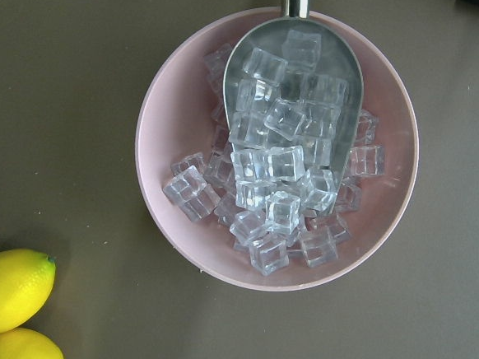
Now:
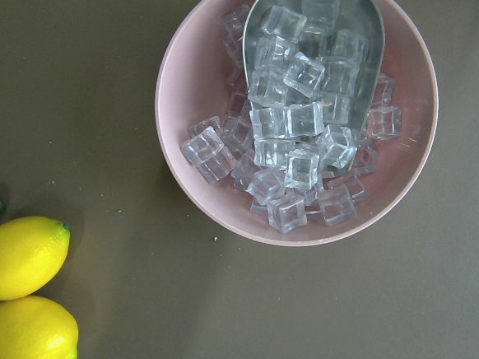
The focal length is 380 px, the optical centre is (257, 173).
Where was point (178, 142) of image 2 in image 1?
[159, 180]
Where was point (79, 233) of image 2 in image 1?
[65, 264]
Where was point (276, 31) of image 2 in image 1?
[257, 75]
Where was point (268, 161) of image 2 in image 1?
[249, 203]
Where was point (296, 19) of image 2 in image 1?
[277, 63]
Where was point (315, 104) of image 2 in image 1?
[295, 150]
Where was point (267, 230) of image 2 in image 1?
[249, 272]
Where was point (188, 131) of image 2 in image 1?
[171, 168]
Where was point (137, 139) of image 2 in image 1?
[123, 170]
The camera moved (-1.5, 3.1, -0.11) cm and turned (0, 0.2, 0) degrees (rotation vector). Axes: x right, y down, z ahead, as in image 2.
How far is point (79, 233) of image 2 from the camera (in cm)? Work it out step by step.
Same point in image 1: (65, 264)
Lens distortion: small
Without the rotation = (65, 264) rotated by (0, -0.2, 0) degrees = (63, 264)
Disparity in y = 264 − 233 = 31 px
Pixels from centre = 264 − 173 = 91 px
Depth = (focal length × move down − pixels from centre × move ahead) / disparity = (380 × 3.1 − 91 × (-0.11)) / 31 = (1178 − (-10.01)) / 31 = 1188.01 / 31 = 38.3 cm
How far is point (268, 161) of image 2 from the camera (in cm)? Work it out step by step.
Same point in image 1: (249, 203)
Lens distortion: small
Without the rotation = (249, 203) rotated by (0, -0.2, 0) degrees = (248, 203)
Disparity in y = 203 − 161 = 42 px
Pixels from centre = 203 − 173 = 30 px
Depth = (focal length × move down − pixels from centre × move ahead) / disparity = (380 × 3.1 − 30 × (-0.11)) / 42 = (1178 − (-3.3)) / 42 = 1181.3 / 42 = 28.1 cm
